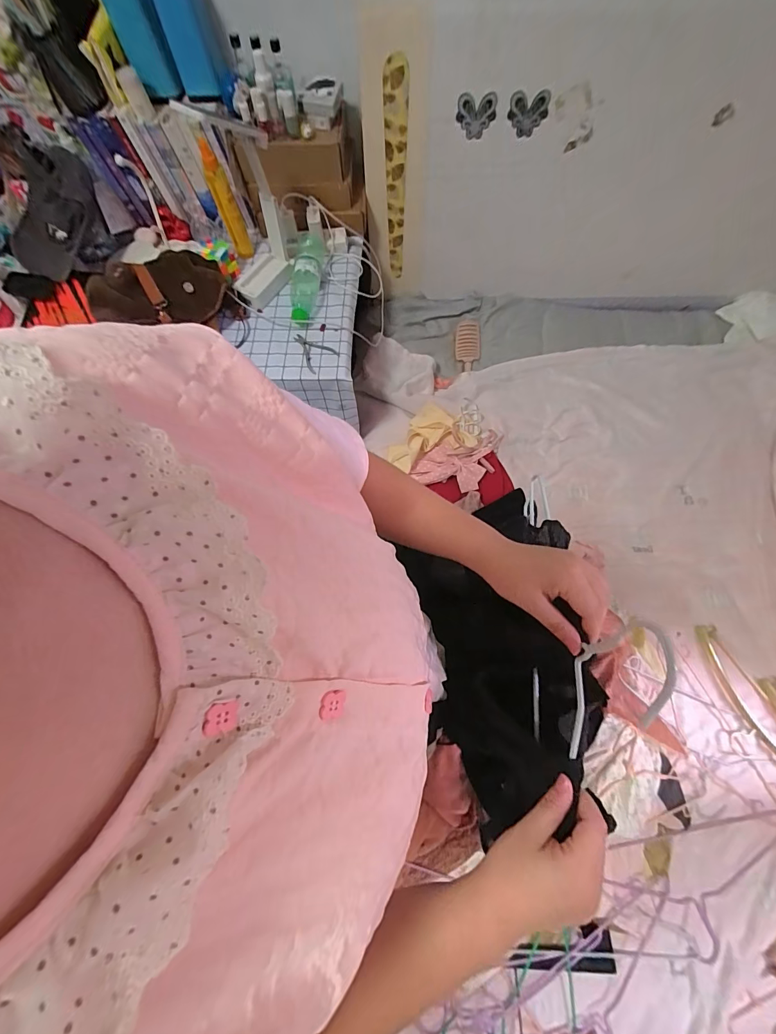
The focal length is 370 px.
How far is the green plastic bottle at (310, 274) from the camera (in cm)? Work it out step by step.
Opposite edges: (313, 234), (298, 326)
True size ≈ 20.8 cm
Apparent size = sqrt((313 - 298)^2 + (326 - 234)^2) = 93 px
Depth = focal length * true size / apparent size = 370 * 20.8 / 93 = 82.8 cm
